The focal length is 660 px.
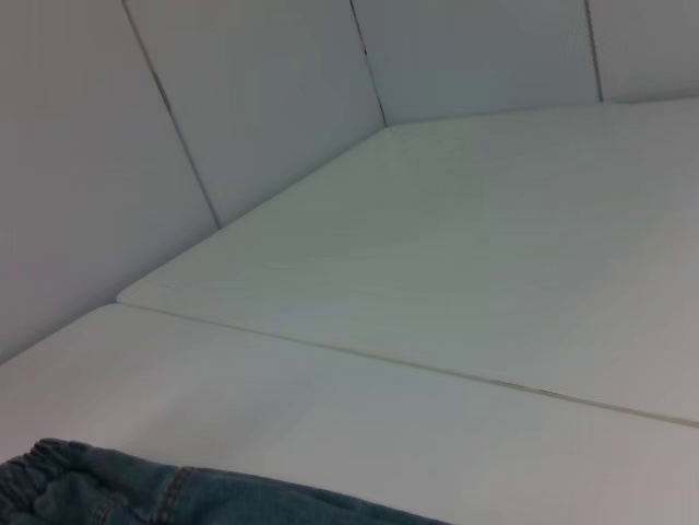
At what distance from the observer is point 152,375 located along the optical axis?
60.2 cm

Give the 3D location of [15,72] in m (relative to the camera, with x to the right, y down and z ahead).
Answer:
(-0.369, -0.207, 0.723)

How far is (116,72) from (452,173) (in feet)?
1.408

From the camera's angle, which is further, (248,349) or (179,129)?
(179,129)

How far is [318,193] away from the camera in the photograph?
0.949 m

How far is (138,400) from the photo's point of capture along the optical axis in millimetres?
570

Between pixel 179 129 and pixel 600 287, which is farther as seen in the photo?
pixel 179 129

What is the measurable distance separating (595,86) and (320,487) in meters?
0.696

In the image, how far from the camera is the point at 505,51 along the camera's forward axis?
93.9 centimetres

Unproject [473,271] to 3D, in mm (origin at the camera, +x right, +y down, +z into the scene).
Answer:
(105, 7, 592)

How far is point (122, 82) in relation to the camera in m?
0.810

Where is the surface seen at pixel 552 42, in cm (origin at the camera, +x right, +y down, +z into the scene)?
(26.1, -29.5, 89.0)

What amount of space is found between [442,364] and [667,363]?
0.479 ft

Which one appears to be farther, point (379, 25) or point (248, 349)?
point (379, 25)

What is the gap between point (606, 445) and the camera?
0.364 meters

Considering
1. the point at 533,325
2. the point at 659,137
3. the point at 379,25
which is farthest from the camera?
the point at 379,25

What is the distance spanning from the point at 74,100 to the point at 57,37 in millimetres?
69

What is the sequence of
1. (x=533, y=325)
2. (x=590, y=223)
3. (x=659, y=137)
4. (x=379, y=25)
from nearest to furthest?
(x=533, y=325), (x=590, y=223), (x=659, y=137), (x=379, y=25)

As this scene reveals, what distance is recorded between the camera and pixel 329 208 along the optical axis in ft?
2.868

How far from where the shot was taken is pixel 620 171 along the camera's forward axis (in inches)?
27.13

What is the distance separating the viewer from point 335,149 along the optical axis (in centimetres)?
107.2

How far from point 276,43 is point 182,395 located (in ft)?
1.954

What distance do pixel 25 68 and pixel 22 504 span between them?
1.629 ft
